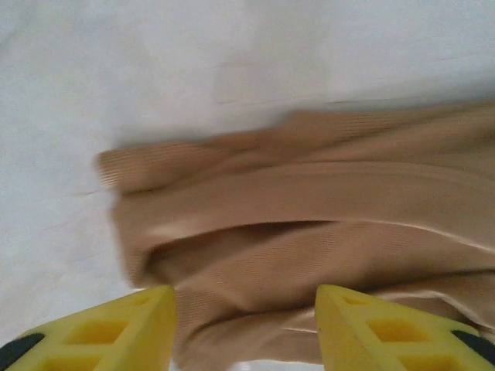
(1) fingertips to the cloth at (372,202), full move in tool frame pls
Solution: 57 millimeters to the right, 7 millimeters up and 50 millimeters forward to get there.
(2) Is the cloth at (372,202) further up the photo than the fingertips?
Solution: Yes.
